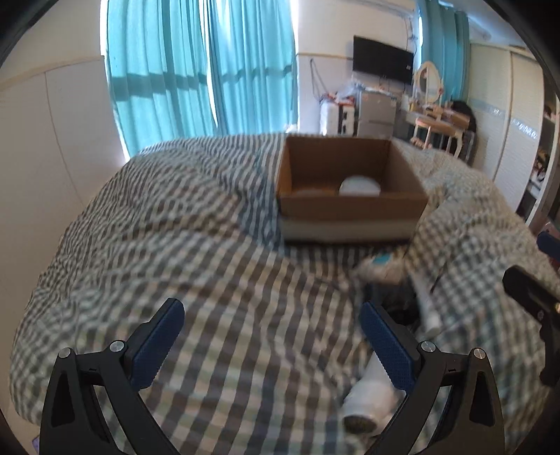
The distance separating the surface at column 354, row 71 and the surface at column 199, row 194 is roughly 227.0 centimeters.
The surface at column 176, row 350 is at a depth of 13.4 centimeters.
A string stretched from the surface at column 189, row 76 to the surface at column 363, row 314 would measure 195.6 centimeters.
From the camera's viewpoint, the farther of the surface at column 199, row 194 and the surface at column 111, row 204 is the surface at column 111, row 204.
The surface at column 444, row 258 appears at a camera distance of 23.8 centimeters.
